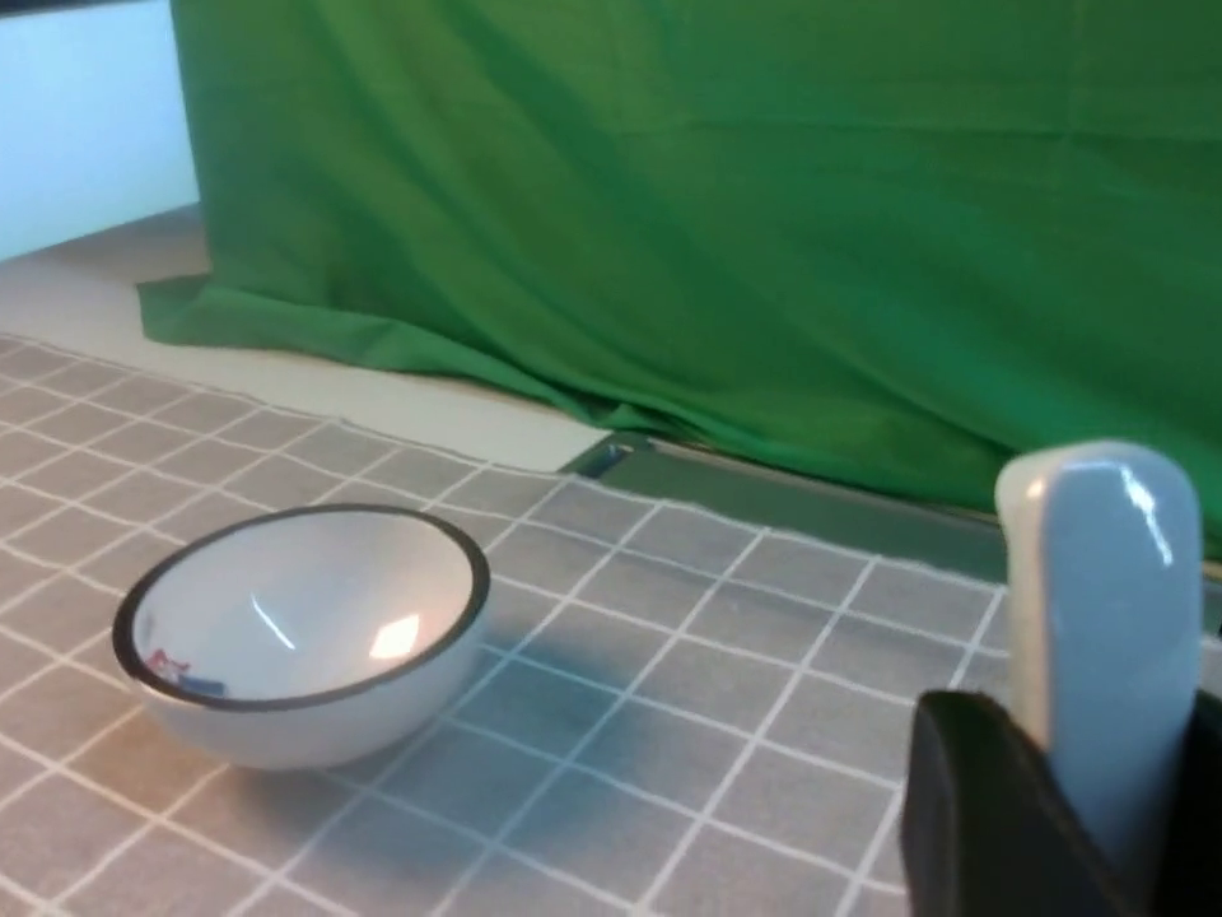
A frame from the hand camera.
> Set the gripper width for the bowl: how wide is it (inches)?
4.0 inches.
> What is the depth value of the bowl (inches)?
15.2 inches.
